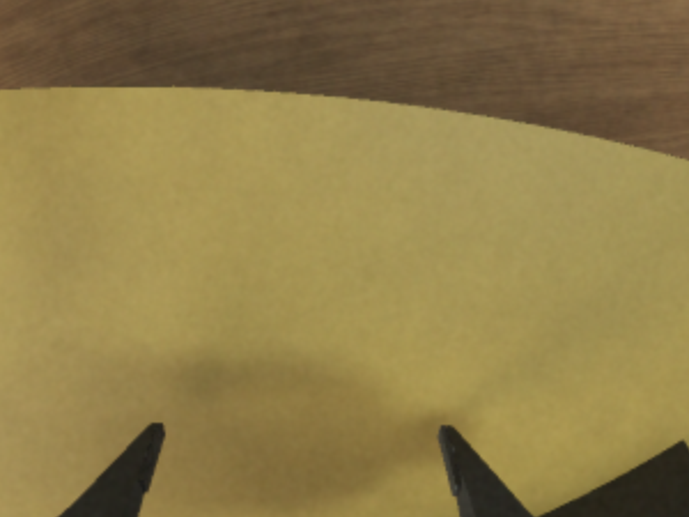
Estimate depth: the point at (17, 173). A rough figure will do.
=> 0.11 metres
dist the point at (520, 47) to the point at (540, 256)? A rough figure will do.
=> 0.94 metres
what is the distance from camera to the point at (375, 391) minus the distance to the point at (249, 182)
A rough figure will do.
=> 0.03 metres
